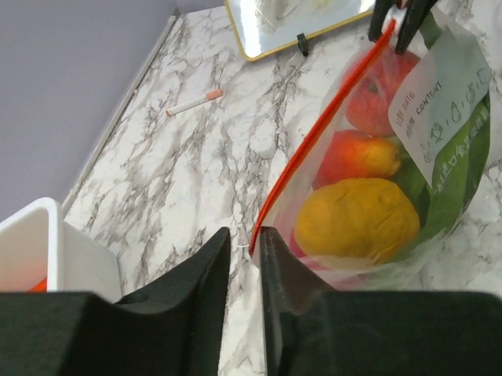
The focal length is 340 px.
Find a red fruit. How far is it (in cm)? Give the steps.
Pixel: (372, 94)
Endpoints: (366, 132), (393, 51)
Apparent size = sqrt((393 - 366)^2 + (132 - 51)^2) = 85 px
Physical size ≈ 5.0 cm
Depth = focal length * physical size / apparent size = 340 * 5.0 / 85 = 20.0 cm
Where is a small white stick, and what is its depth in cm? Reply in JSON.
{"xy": [213, 94], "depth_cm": 64.8}
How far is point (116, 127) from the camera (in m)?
0.733
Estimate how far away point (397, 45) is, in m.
0.199
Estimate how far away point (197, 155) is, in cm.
59.1
